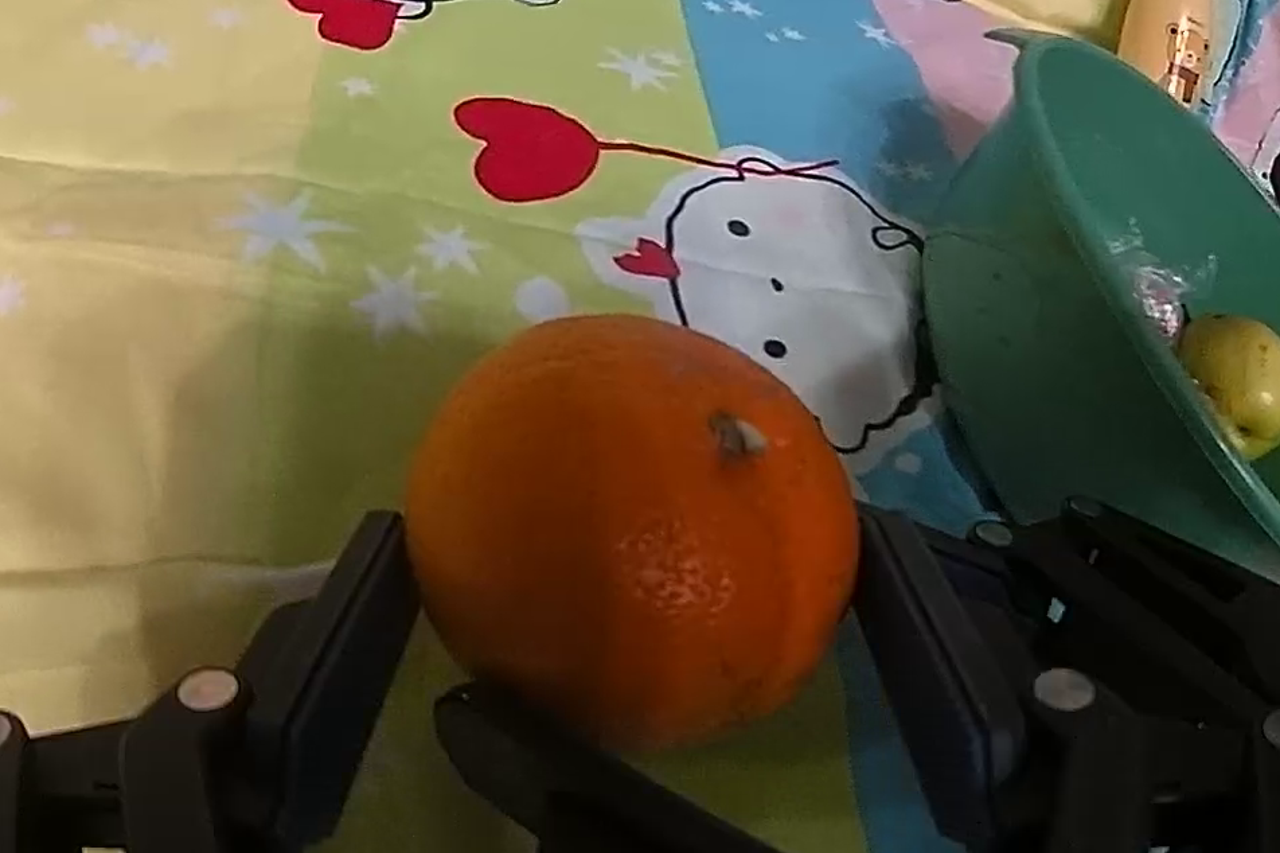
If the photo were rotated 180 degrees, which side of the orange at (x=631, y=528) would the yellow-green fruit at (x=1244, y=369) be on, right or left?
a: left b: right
a
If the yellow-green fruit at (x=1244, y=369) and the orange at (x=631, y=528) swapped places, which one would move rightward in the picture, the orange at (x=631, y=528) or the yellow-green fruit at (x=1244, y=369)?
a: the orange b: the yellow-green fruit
a
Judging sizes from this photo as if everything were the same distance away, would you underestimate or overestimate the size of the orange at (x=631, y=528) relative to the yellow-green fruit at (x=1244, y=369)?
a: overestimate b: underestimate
a
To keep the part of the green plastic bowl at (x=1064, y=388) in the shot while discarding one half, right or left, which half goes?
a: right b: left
b
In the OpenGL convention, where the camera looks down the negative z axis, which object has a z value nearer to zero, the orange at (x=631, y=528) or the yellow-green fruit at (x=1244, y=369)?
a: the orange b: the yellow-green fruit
a
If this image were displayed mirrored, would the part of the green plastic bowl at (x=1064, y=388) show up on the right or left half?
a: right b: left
b
